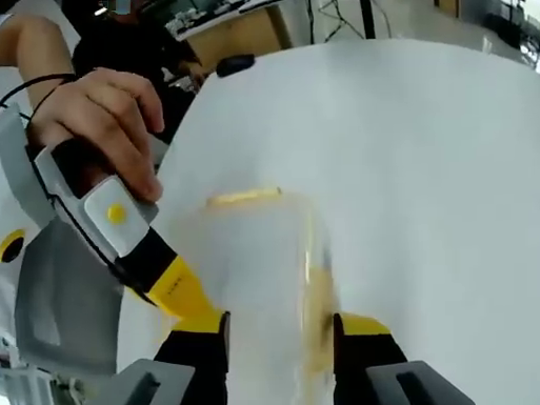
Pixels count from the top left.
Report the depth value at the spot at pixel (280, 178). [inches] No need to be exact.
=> ~10 in.
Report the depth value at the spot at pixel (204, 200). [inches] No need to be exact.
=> ~11 in.
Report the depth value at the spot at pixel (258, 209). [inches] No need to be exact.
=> ~10 in.
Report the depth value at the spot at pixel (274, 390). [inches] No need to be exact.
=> ~6 in.
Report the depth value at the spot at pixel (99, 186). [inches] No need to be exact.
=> ~3 in.
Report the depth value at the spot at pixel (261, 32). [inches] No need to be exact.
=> ~54 in.
